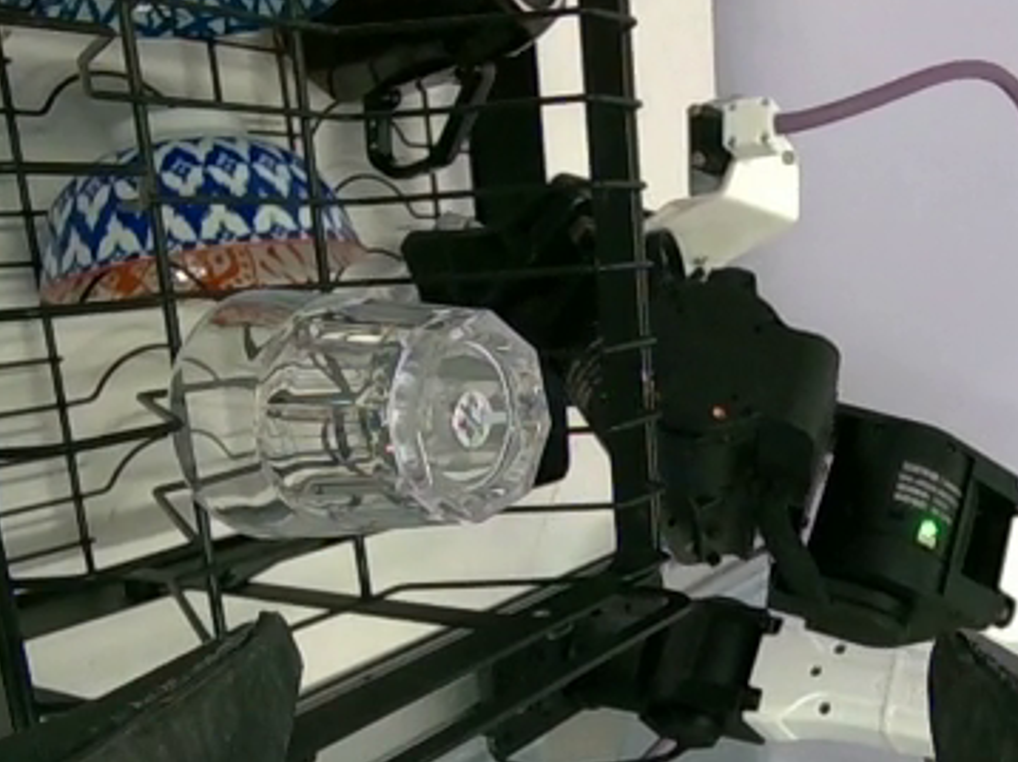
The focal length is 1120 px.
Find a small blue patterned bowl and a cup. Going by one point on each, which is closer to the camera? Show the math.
Small blue patterned bowl: pixel (237, 208), depth ≈ 37.4 cm
Cup: pixel (336, 413), depth ≈ 24.3 cm
Compare the depths: 24.3 < 37.4
Answer: cup
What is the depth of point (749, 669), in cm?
66.1
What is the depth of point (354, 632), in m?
0.589
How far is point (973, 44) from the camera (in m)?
0.809
